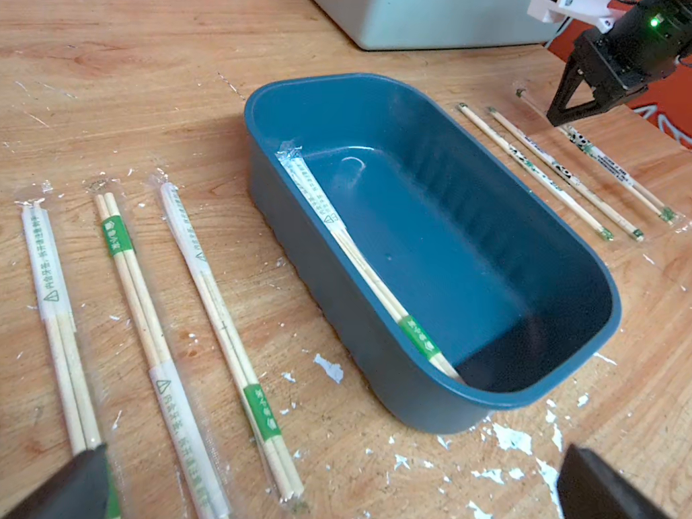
With respect to the gripper, is the storage box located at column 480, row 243 located on the left or on the right? right
Quick check: fingertips to the storage box, along the approach axis, how far? roughly 23.0 cm
